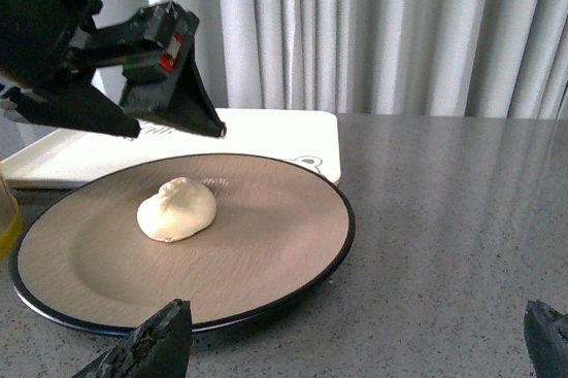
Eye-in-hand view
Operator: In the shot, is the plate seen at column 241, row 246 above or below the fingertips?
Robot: The plate seen at column 241, row 246 appears above the fingertips in the shot.
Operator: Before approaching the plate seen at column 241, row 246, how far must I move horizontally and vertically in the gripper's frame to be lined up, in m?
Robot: The alignment correction needed for the plate seen at column 241, row 246 in the tool frame is 0.062 metres left and 0.098 metres down.
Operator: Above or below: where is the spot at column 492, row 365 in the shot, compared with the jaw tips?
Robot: In the shot, the spot at column 492, row 365 is below the jaw tips.
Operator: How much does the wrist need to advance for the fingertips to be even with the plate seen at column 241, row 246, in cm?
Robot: About 17.5 centimetres along the axis.
